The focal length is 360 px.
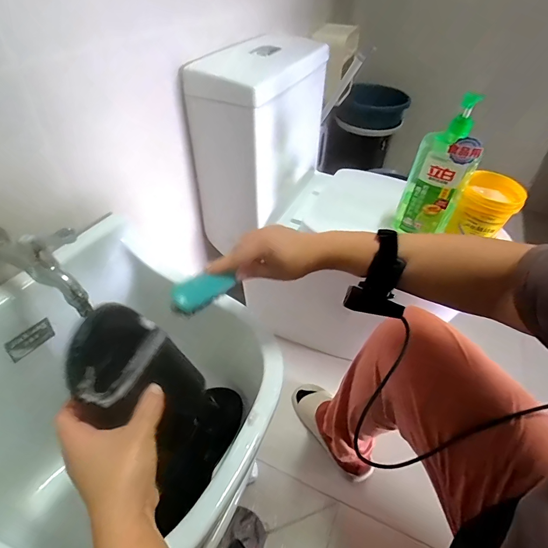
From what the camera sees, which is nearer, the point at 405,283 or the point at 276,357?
the point at 405,283

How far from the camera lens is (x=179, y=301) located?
42.2 centimetres

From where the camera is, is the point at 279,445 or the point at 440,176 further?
the point at 279,445

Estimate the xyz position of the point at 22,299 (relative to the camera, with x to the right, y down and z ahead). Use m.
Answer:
(-0.340, 0.035, 0.487)

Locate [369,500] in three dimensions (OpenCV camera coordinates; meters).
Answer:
(0.209, 0.500, 0.792)

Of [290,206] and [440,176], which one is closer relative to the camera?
[440,176]

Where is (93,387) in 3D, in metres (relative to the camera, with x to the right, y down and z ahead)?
(-0.154, 0.097, 0.307)

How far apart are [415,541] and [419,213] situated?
0.68 m

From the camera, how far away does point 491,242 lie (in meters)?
0.38

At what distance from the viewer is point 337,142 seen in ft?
5.61

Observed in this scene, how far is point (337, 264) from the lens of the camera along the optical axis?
1.448 feet

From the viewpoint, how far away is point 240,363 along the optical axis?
0.71m

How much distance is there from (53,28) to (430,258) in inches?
37.54

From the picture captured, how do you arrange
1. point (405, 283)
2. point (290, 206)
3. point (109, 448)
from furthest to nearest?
1. point (290, 206)
2. point (405, 283)
3. point (109, 448)

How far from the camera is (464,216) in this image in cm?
72.6

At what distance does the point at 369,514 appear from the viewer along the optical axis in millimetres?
779

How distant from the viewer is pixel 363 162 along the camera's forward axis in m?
1.82

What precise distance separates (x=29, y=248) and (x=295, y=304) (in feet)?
2.39

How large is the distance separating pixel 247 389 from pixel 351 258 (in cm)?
36.8

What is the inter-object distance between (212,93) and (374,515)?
920mm

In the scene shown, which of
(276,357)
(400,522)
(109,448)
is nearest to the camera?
(109,448)

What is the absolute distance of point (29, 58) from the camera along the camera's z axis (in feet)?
2.73

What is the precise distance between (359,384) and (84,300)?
18.49 inches
